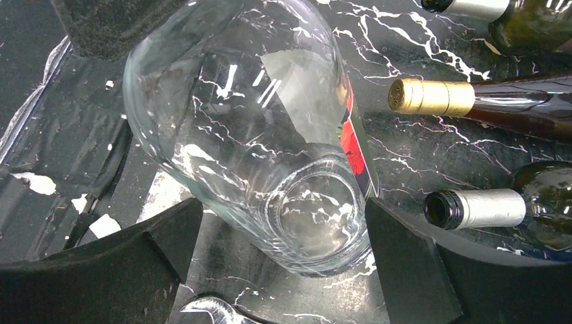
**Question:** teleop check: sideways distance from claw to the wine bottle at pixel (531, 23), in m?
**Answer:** right 0.226 metres

